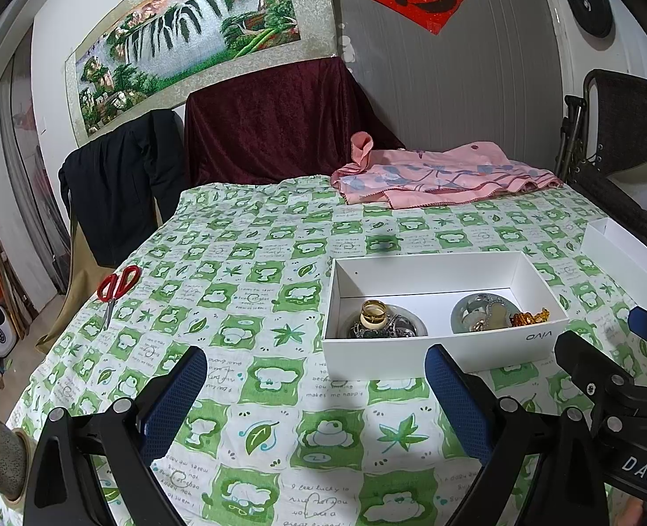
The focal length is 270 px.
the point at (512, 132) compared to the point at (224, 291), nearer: point at (224, 291)
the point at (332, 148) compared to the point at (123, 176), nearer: point at (332, 148)
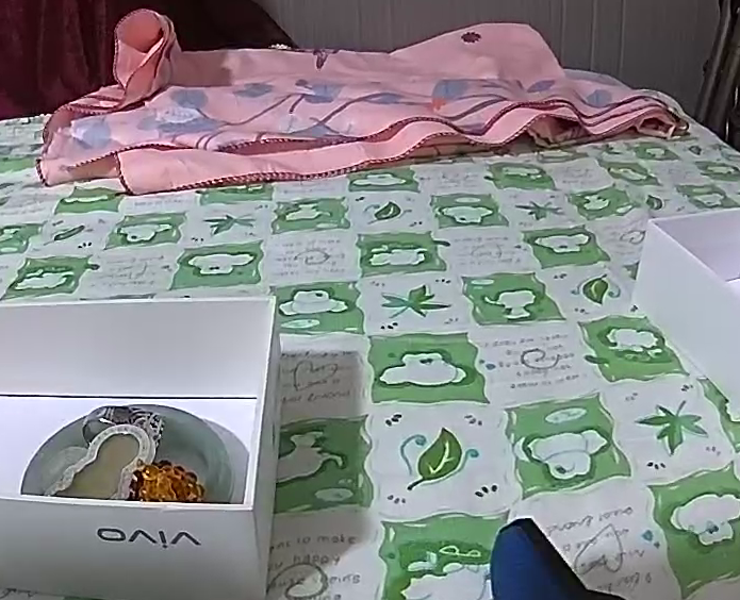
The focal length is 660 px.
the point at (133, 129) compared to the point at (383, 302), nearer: point at (383, 302)
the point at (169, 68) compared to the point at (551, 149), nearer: point at (551, 149)
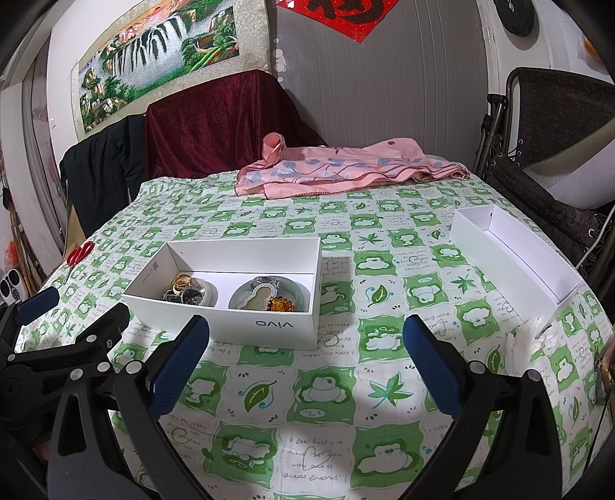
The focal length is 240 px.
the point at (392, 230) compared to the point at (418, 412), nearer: point at (418, 412)
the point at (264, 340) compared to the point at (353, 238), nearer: point at (264, 340)
